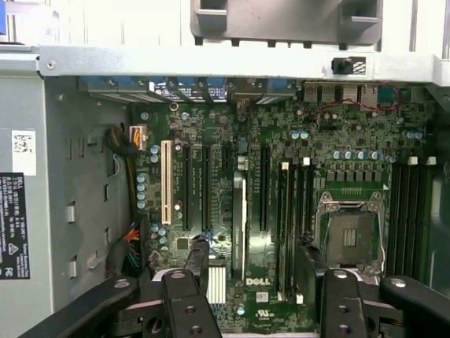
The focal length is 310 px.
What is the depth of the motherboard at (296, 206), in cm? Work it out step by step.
Real span ≈ 26.3 cm
Edge pixels: (149, 217), (391, 200)
Apparent span = √((391 − 149)² + (217 − 200)²) = 243 px
Depth = focal length × real span ÷ apparent span = 310 × 26.3 ÷ 243 = 33.6 cm
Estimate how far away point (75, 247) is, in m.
0.214
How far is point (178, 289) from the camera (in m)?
0.092
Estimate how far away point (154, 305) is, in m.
0.089
